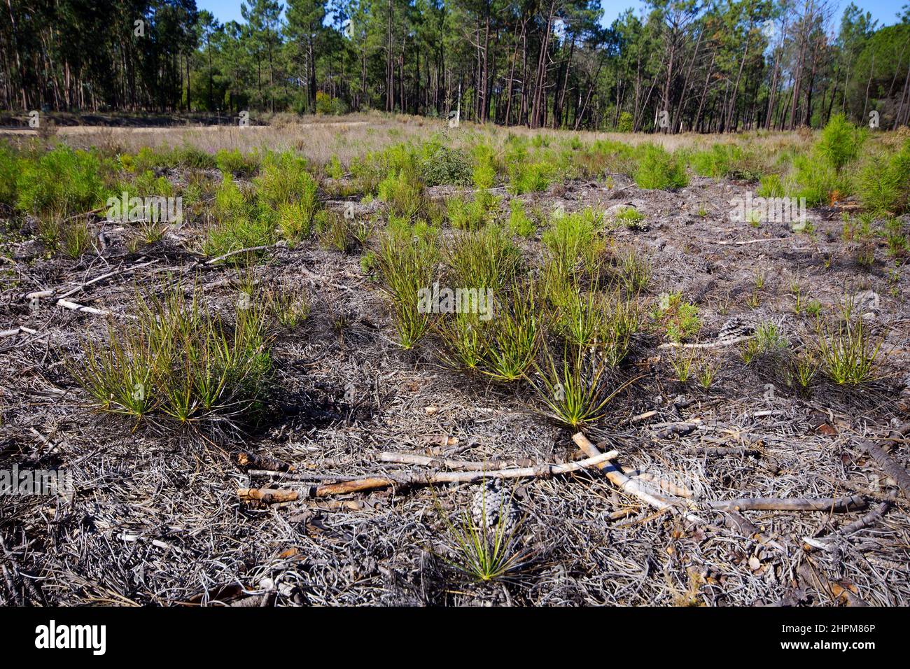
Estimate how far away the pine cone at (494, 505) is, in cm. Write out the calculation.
Endpoints: (489, 480), (489, 529)
Real size ≈ 22.3 cm
Size in pixels = 529 - 480 = 49 px
Focal length ≈ 470 px
Depth = focal length · real size / size in pixels = 470 · 22.3 / 49 = 213.9 cm
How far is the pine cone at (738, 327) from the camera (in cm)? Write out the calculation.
Endpoints: (717, 333), (754, 327)
Real size ≈ 29.3 cm
Size in pixels = √((754 - 717)² + (333 - 327)²) = 37 px
Depth = focal length · real size / size in pixels = 470 · 29.3 / 37 = 372.2 cm
